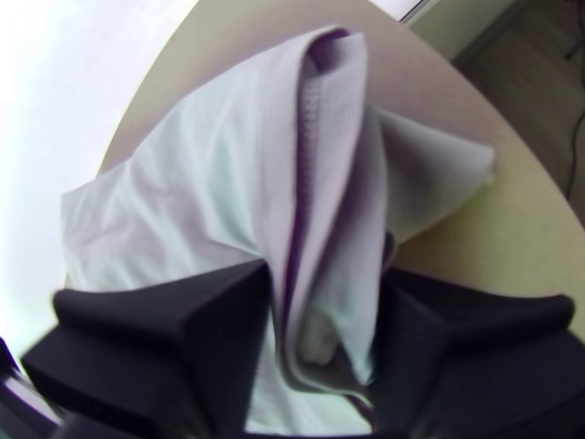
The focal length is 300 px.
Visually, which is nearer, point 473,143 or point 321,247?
point 321,247

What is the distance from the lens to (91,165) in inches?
11.87

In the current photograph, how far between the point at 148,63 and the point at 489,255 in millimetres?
315

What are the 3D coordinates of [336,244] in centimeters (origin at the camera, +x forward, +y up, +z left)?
(8.2, -0.7, -1.2)

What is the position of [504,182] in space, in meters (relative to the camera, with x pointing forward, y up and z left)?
(0.096, 0.013, -0.084)

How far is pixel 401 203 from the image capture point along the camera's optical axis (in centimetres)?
10.8

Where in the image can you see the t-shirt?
[204, 181]

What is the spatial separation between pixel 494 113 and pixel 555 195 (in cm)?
4.3

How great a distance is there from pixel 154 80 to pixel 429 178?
228 millimetres

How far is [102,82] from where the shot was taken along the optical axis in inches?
9.03

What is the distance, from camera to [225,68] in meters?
0.168

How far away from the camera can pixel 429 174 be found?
10.2 centimetres

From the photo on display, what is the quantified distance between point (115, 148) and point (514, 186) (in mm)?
319

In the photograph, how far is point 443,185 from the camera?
10.2 cm

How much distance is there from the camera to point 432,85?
0.108 meters

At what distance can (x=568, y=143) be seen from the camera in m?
0.570

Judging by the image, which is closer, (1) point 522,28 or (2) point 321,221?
(2) point 321,221

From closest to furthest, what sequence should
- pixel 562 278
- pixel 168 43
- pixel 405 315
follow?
pixel 405 315 < pixel 562 278 < pixel 168 43
